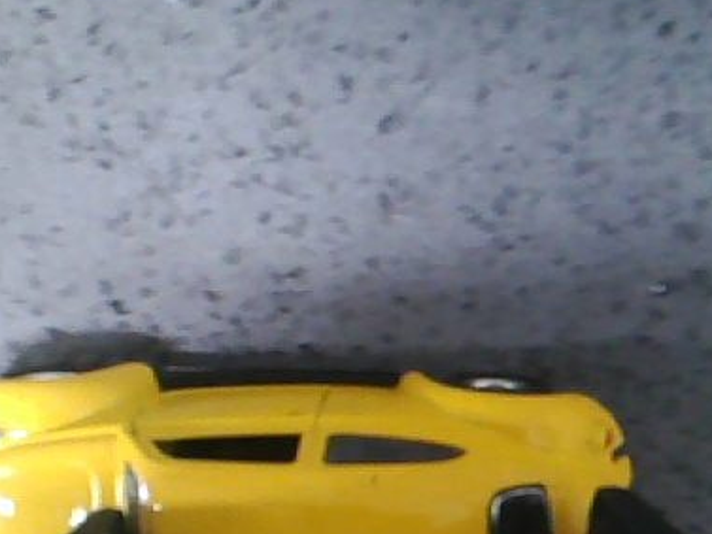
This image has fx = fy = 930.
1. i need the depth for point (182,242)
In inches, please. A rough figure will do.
Approximately 6 inches.
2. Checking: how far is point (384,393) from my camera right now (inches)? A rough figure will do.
Around 5 inches.
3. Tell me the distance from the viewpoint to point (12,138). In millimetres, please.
149 millimetres.
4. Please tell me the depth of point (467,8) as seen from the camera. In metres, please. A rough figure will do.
Depth: 0.15 metres.
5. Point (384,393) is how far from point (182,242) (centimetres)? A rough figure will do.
It comes to 4 centimetres.
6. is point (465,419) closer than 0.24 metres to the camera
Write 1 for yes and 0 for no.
1
